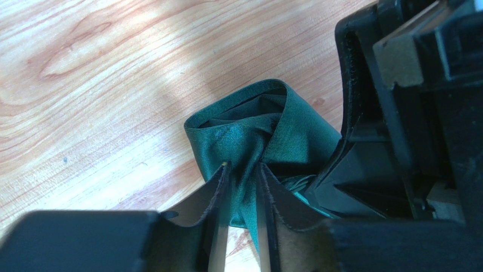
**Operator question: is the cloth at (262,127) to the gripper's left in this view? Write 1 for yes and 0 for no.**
0

